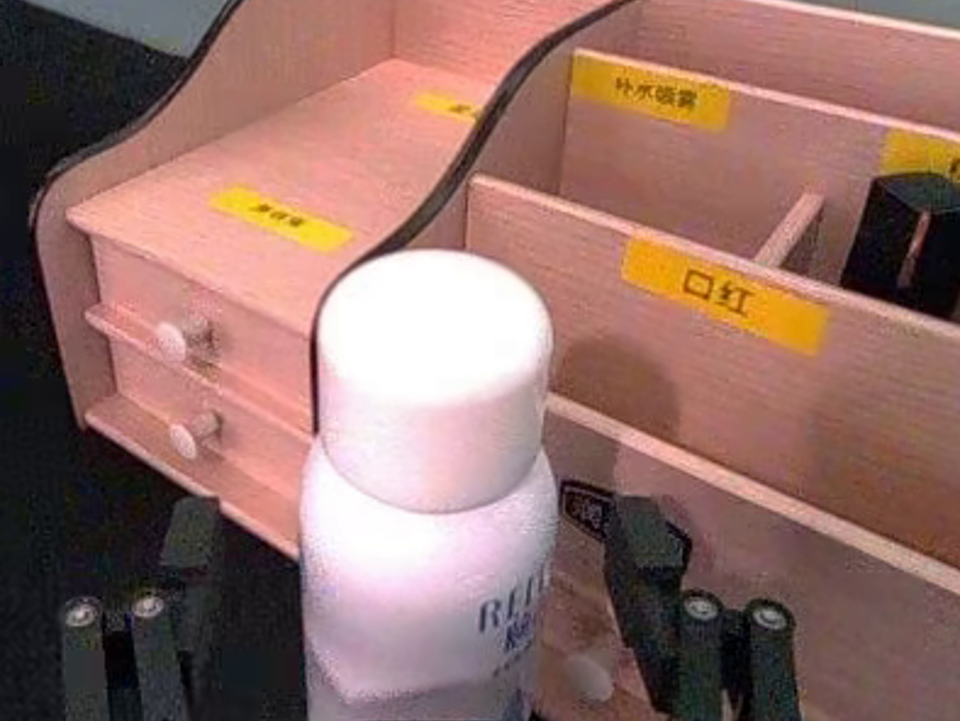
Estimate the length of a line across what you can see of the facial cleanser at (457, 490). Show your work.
Actual span ≈ 4.2 cm
Edges: (300, 490), (556, 490)
Span in the image = 556 - 300 = 256 px
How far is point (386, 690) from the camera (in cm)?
15.7
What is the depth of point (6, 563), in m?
0.283
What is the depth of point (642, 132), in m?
0.297
